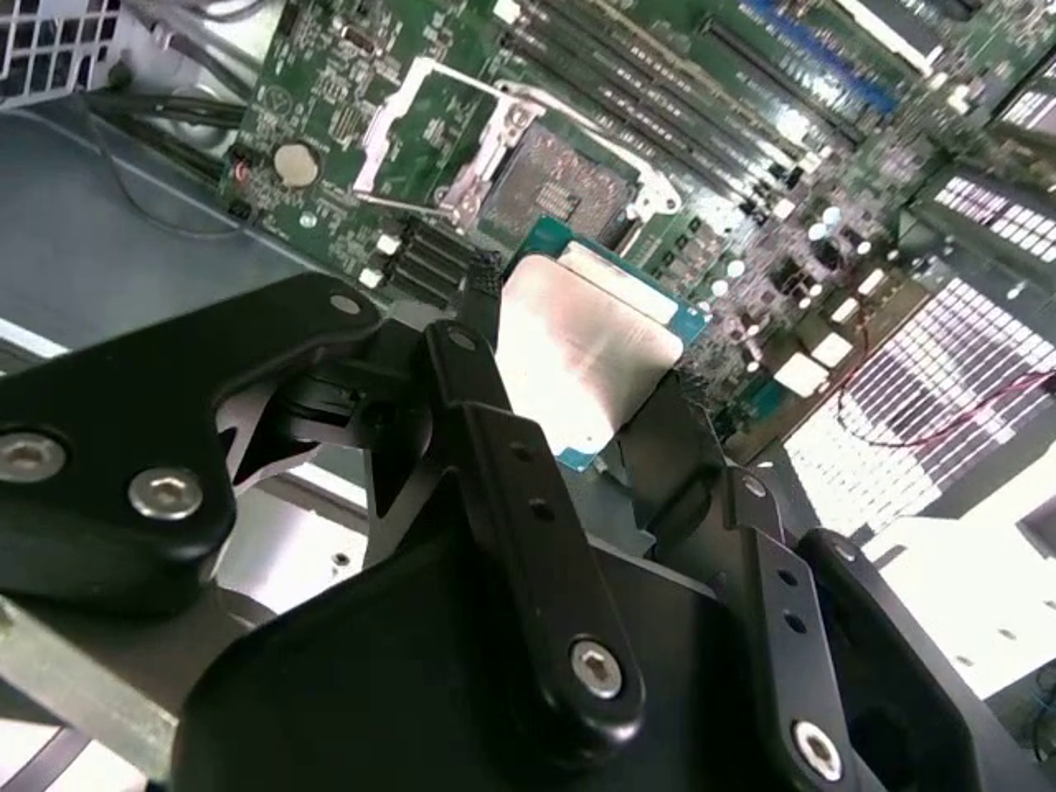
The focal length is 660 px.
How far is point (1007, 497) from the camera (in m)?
0.21
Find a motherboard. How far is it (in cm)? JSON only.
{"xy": [743, 147], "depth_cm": 29.8}
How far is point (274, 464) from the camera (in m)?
0.10
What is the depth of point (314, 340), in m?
0.09
